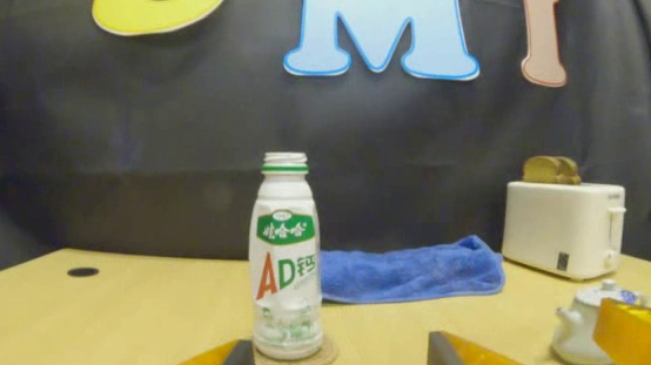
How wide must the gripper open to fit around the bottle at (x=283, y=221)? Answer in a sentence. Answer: The width of the bottle at (x=283, y=221) is 64 mm.
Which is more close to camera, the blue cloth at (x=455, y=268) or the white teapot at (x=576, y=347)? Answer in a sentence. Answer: Of the two, the blue cloth at (x=455, y=268) and the white teapot at (x=576, y=347), the one nearest the camera is the white teapot.
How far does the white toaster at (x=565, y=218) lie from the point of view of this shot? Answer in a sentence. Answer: The white toaster at (x=565, y=218) appears at a camera distance of 540 mm.
